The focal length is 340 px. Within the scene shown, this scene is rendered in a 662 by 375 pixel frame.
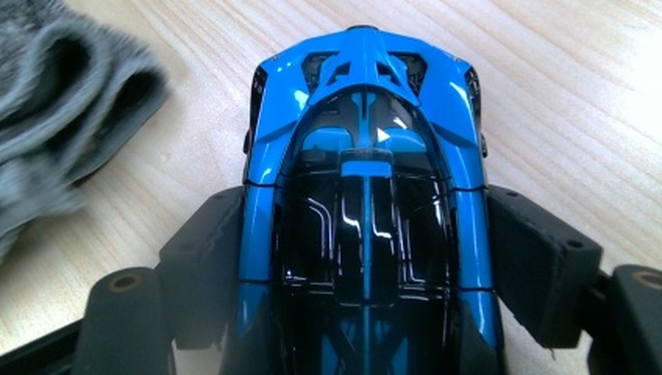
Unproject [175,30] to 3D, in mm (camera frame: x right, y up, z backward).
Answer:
(-64, 65, -140)

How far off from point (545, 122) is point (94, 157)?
161mm

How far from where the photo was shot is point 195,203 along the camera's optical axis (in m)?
0.113

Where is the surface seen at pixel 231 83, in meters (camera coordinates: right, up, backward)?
(-0.038, 0.040, -0.130)

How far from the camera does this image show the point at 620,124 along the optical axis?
118 mm

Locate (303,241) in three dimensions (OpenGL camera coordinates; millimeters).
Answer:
(-5, -11, -70)

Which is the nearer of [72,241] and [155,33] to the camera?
[72,241]

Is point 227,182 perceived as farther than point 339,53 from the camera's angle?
Yes

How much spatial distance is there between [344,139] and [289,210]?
0.021 meters

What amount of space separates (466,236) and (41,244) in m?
0.130

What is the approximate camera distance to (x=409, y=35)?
13.5 centimetres

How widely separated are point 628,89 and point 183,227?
15.4cm

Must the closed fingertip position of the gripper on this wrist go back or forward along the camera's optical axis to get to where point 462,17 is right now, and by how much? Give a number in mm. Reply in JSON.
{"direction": "forward", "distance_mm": 25}

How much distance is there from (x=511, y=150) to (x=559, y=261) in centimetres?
6.4

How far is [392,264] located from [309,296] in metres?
0.017

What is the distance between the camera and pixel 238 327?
69 millimetres

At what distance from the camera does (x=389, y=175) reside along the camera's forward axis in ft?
0.230

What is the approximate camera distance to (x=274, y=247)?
0.073 m

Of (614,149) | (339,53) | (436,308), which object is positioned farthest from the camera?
(614,149)

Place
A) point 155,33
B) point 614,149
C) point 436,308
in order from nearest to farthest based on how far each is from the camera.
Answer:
point 436,308
point 614,149
point 155,33

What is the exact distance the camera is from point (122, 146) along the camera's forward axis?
0.122m

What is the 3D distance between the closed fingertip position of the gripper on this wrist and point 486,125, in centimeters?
5.5

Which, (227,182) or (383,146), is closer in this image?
(383,146)

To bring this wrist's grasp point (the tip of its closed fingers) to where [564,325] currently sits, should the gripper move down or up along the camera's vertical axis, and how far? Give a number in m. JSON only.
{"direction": "down", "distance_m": 0.020}

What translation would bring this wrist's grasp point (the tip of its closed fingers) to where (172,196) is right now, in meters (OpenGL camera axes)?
(-0.062, 0.003, -0.003)

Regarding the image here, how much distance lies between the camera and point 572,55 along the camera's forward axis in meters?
0.128

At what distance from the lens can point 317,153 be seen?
0.078 metres
